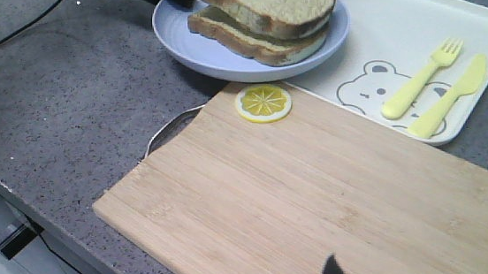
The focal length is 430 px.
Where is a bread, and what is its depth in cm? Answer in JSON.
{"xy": [210, 21], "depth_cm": 50.2}
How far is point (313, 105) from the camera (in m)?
0.447
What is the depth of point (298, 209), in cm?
37.2
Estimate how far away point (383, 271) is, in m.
0.333
